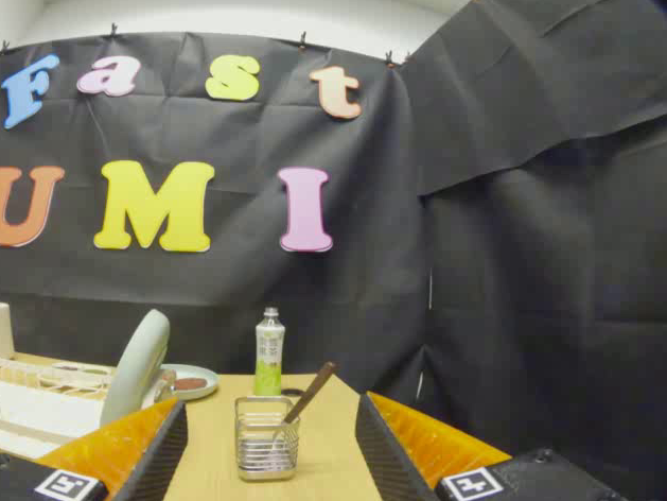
The depth at the dish rack at (x=11, y=398) is 314 millimeters.
Between the spot at (x=178, y=34) and the basket at (x=266, y=439), the one closer to the camera is the basket at (x=266, y=439).
The spot at (x=142, y=208) appears at a camera distance of 906 millimeters.
